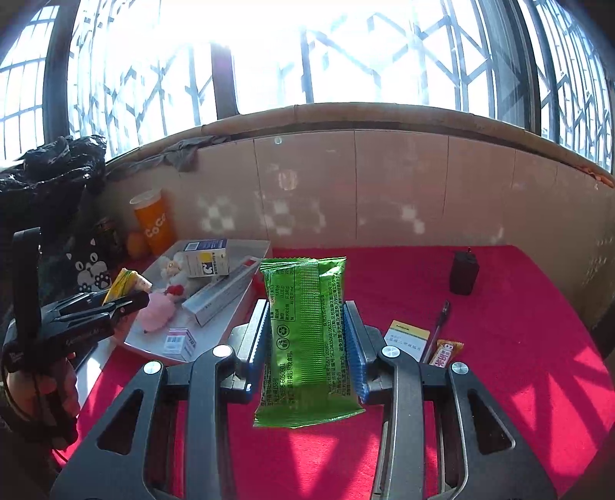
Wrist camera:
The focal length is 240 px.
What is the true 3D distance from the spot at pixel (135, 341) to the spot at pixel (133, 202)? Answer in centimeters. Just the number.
34.2

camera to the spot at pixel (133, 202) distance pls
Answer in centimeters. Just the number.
46.2

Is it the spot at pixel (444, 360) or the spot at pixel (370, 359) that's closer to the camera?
spot at pixel (370, 359)

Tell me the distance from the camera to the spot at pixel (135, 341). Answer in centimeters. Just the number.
30.6

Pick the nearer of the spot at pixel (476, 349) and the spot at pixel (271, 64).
spot at pixel (476, 349)

